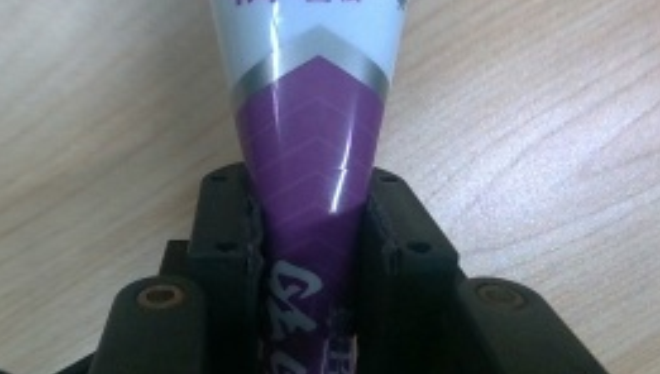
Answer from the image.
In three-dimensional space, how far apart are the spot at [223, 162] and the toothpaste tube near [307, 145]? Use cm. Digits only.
4.8

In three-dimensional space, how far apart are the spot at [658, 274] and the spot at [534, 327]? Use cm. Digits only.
9.9

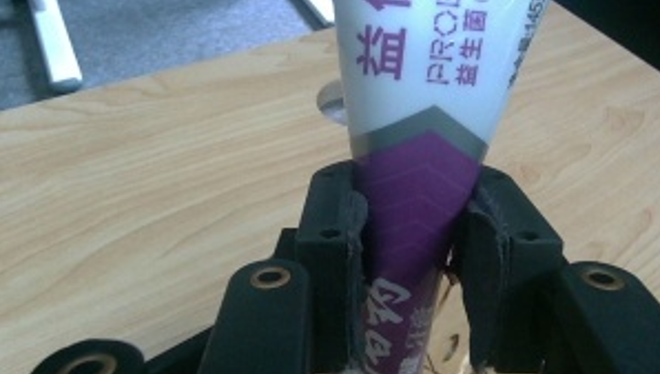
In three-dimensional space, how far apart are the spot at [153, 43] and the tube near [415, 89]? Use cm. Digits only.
143.2

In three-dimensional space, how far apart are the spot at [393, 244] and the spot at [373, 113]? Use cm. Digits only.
2.5

